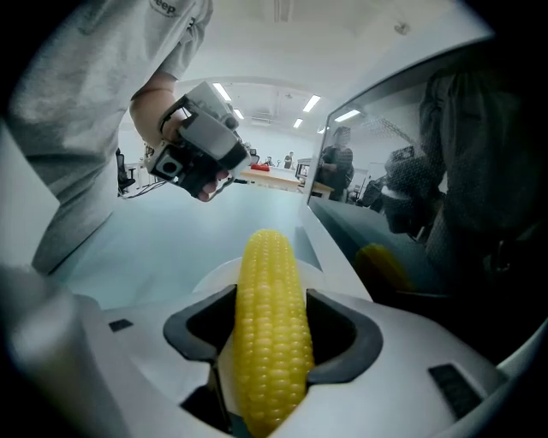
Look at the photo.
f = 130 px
Does the spot at column 316, row 216 lie farther from the camera than the spot at column 288, row 194? -> No
At what distance from the camera does the spot at column 266, row 197 appear? Round it. -> 18 in
Find the corn cob. Give the pixel, then the depth in inches. -> column 267, row 275, 4 in
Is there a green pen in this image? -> No
